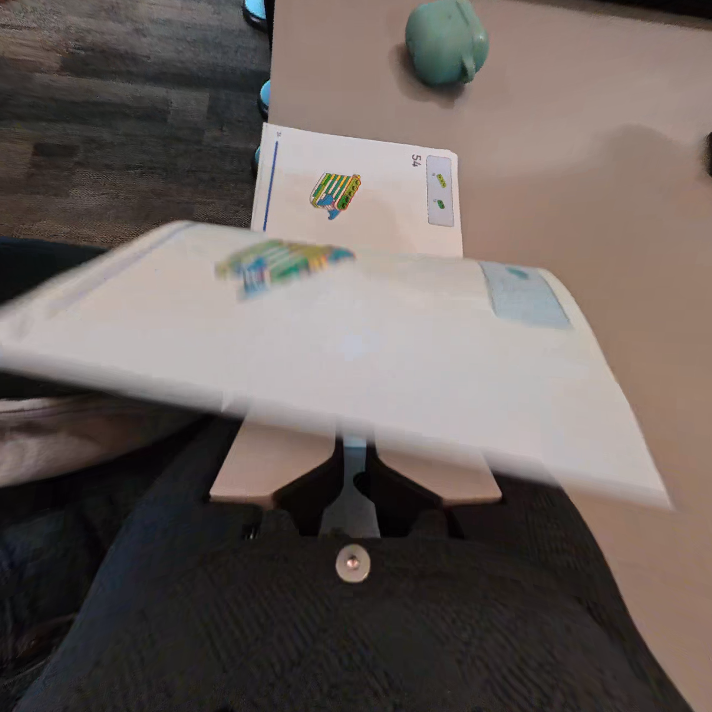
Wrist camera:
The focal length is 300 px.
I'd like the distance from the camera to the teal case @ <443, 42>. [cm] 20.1 cm, roughly.
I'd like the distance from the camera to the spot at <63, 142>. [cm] 97.5 cm, roughly.
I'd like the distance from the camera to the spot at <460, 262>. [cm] 10.7 cm, roughly.
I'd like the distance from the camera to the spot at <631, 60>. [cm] 26.2 cm, roughly.
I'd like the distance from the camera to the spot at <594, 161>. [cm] 22.3 cm, roughly.
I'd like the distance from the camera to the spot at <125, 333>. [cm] 7.2 cm, roughly.
